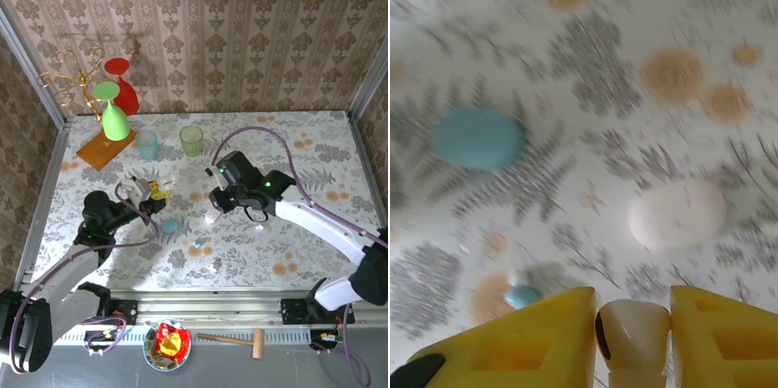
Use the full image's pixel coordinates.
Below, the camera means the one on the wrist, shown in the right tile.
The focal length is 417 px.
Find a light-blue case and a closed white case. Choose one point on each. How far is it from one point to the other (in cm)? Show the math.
Light-blue case: at (476, 138), depth ≈ 27.4 cm
Closed white case: at (677, 213), depth ≈ 24.9 cm
Difference in the image plane ≈ 13.7 cm
Depth difference = 27.4 − 24.9 = 2.5 cm
Total distance = √(difference in the image plane² + depth difference²) = √(13.7² + 2.5²) = 13.9 cm
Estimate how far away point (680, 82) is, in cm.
29.1
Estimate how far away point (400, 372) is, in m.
0.06
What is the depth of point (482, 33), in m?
0.32
